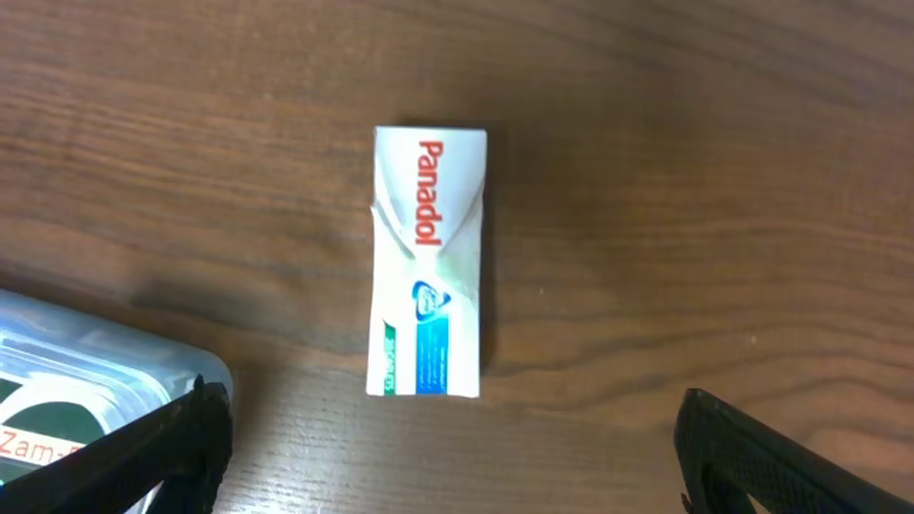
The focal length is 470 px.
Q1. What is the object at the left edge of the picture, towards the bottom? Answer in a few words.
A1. a clear plastic container with a label

Q2. Would the white Panadol box @ (427, 264) make it through a 1 inch-wide passage? (yes/no)
A2. no

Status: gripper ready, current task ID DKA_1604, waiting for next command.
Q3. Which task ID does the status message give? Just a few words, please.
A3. DKA_1604

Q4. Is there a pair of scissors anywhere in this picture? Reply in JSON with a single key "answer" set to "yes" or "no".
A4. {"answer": "no"}

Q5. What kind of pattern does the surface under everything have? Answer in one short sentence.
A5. It has a brown wood grain with darker wavy streaks.

